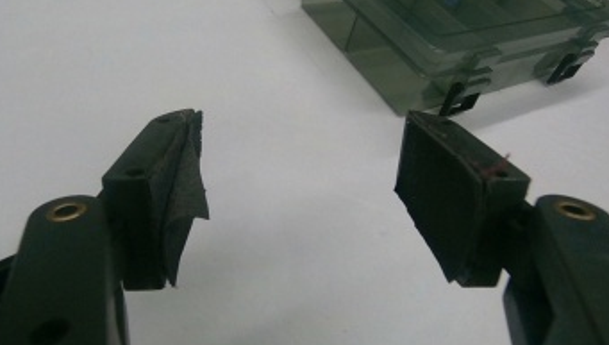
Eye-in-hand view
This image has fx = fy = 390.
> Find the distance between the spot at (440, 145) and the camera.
The depth is 9.4 cm.
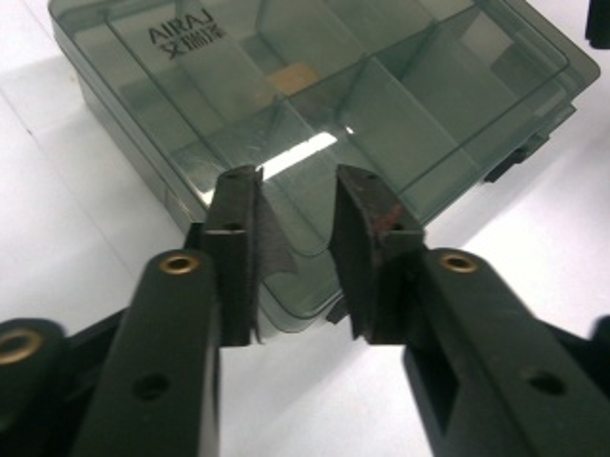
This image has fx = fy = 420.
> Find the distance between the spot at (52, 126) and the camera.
The depth is 16.0 cm.
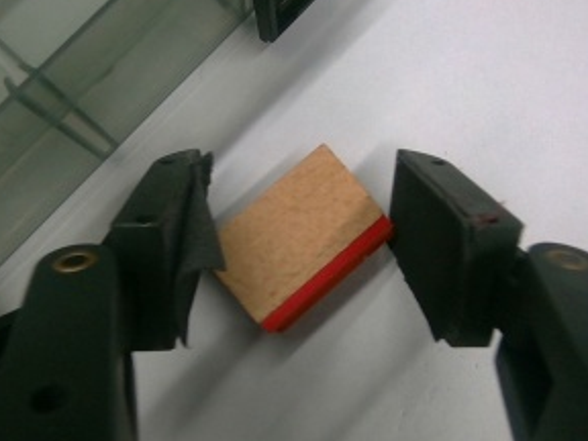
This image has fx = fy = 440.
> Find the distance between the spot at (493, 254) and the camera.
The depth is 6.5 cm.
